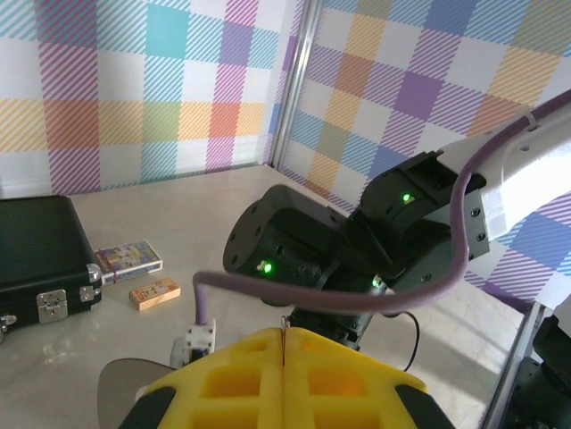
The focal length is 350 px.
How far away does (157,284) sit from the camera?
483 millimetres

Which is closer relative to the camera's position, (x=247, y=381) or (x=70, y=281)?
(x=247, y=381)

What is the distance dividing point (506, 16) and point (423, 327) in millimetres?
588

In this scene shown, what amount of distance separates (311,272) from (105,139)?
1.996ft

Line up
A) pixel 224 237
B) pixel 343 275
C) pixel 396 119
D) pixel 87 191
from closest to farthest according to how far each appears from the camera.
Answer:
1. pixel 343 275
2. pixel 224 237
3. pixel 87 191
4. pixel 396 119

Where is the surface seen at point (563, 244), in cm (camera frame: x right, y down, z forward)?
(53.9, 5.5, 66.0)

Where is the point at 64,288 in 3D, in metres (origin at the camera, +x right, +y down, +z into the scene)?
(-0.237, 0.080, 0.382)

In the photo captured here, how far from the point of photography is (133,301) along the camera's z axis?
1.499ft

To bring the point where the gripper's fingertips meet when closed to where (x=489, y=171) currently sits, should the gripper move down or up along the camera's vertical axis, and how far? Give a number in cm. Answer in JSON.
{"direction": "up", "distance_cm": 6.3}

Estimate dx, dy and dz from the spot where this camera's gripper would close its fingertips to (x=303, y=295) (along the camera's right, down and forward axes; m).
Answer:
(0.009, -0.002, 0.053)

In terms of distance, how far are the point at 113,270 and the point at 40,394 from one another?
0.173 m

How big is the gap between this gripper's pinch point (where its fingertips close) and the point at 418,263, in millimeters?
149

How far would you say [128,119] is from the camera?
2.277 feet

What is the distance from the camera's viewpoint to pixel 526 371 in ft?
1.646

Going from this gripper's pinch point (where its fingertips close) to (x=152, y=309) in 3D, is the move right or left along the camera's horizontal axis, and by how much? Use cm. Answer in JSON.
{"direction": "left", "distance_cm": 17.0}

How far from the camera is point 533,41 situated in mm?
626

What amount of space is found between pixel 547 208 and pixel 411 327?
1.233 feet

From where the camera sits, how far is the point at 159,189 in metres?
0.749

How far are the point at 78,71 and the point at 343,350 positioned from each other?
68.3 centimetres

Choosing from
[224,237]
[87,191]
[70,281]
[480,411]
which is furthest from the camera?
[87,191]

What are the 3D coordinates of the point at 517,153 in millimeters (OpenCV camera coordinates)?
(148, -39, 217)

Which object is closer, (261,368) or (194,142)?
(261,368)

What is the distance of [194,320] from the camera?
0.460 m

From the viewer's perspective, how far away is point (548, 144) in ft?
0.701

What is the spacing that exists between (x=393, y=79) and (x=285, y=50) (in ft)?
0.974

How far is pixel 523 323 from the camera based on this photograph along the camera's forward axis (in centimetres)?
63.3

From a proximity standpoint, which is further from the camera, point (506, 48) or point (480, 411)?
point (506, 48)
